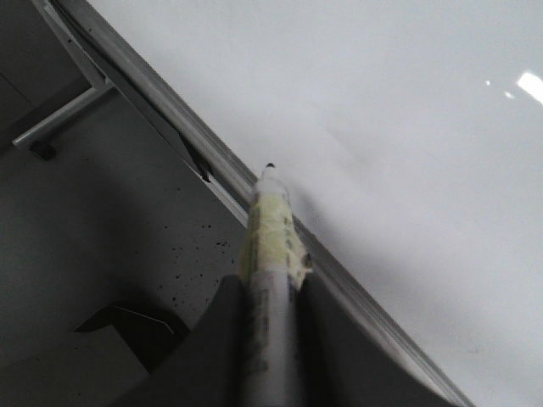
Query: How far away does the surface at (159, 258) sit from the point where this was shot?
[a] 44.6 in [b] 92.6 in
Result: [a] 44.6 in
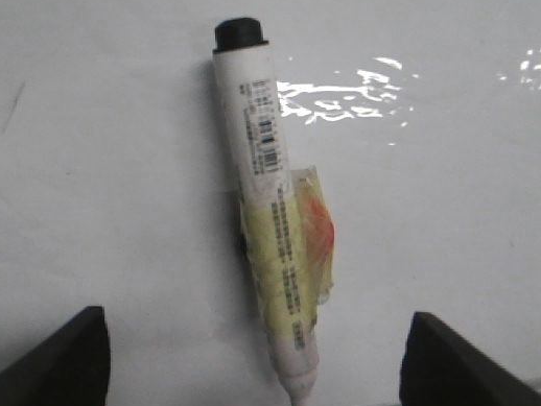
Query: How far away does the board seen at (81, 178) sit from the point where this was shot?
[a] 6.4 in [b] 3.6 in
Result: [a] 6.4 in
